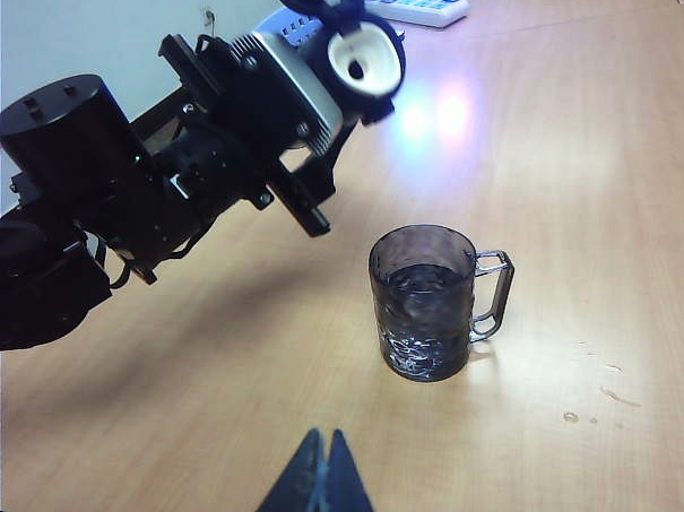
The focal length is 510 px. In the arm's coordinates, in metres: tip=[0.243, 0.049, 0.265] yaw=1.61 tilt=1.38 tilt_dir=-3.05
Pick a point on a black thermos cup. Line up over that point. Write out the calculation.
Black thermos cup: at (360, 62)
Where the gripper would land: below the image
Gap right in the image ≈ 0.001 m
Gap up in the image ≈ 0.264 m
Image right, in the arm's axes = (cos(yaw), sin(yaw)) = (cos(1.61), sin(1.61)) = (-0.039, 0.999)
Image up, in the arm's axes = (-sin(yaw), cos(yaw)) = (-0.999, -0.039)
Move = gap right × image right + gap up × image up = 0.001 × (-0.039, 0.999) + 0.264 × (-0.999, -0.039) = (-0.264, -0.009) m
Target = tip + move = (0.243, 0.049) + (-0.264, -0.009) = (-0.021, 0.040) m
Distance to move = √((-0.264)² + (-0.009)²) = 0.264 m
Lined up before the move (within 0.02 m)? 0.264 ≥ 0.02, so no
